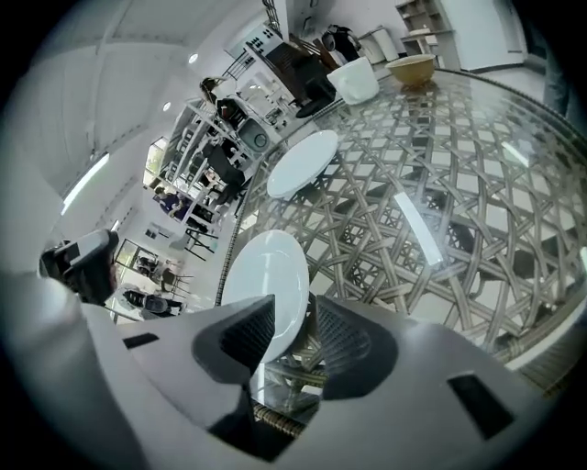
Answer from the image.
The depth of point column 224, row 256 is 6.7 ft.
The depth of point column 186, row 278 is 9.7 ft.
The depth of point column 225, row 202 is 6.4 ft.
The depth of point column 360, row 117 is 0.7 ft.
